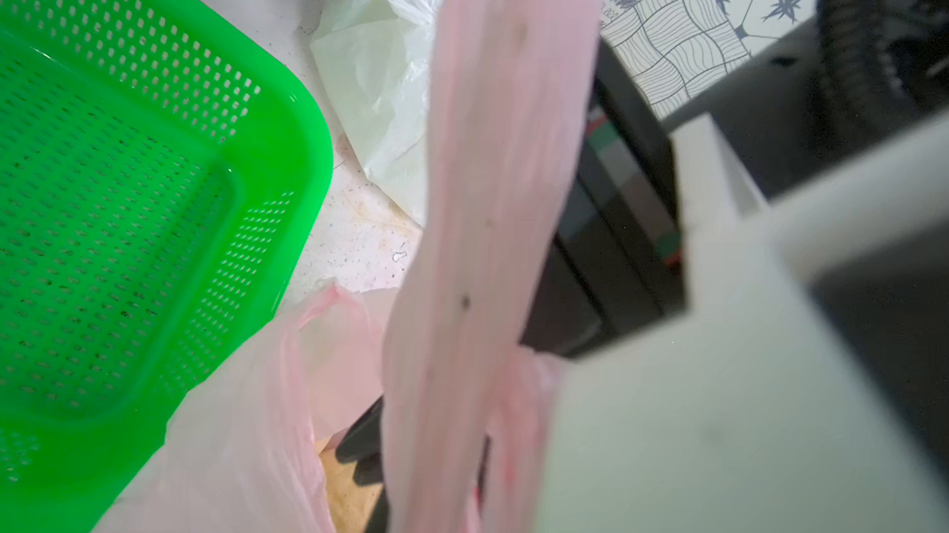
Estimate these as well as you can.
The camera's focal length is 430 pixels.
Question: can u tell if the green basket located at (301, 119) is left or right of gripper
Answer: left

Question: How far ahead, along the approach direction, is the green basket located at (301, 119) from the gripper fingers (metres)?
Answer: approximately 0.243 m

